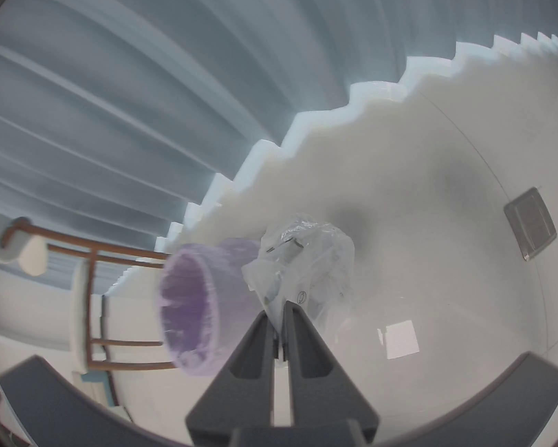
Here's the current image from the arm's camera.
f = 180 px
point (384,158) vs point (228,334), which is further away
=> point (384,158)
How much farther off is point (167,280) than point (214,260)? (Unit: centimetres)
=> 7.6
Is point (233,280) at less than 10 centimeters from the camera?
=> no
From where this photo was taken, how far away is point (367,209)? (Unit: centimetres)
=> 36.8
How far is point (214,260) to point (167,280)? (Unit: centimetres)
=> 17.4
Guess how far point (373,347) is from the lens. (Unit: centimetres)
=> 28.8
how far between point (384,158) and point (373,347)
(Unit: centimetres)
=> 41.6
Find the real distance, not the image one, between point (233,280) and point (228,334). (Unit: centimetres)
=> 7.7
